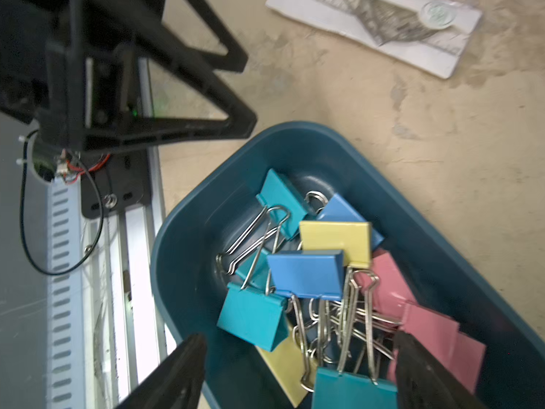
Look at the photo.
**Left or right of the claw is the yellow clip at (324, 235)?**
Right.

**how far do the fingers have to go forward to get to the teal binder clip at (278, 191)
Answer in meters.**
0.131 m.

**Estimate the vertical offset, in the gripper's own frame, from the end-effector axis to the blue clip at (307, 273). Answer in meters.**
Down: 0.024 m.

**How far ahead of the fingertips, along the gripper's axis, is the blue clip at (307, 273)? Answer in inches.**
2.8 in.

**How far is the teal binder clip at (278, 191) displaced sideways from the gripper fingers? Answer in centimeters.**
Left: 2.0 cm.

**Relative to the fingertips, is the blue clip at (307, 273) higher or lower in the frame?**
Higher.

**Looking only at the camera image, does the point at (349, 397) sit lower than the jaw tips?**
Yes.

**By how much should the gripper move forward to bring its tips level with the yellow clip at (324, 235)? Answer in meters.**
0.091 m.

